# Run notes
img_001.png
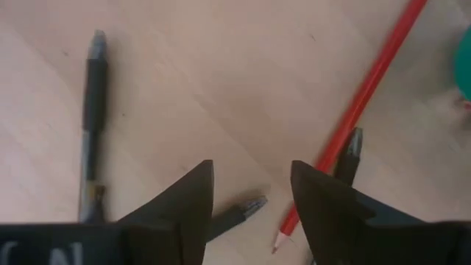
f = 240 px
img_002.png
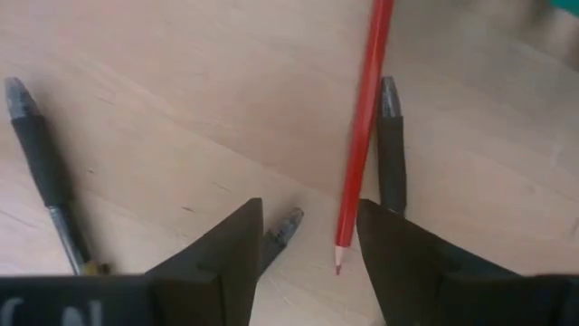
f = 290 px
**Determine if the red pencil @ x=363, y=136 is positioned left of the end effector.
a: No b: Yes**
a

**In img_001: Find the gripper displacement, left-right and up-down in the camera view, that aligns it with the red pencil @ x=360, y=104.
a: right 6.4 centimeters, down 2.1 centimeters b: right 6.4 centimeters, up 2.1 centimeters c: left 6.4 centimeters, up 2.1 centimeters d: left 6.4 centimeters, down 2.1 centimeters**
b

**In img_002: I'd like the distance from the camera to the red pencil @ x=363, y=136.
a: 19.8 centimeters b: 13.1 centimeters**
b

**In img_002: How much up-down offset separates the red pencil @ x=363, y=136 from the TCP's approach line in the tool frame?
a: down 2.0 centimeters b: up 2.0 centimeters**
b

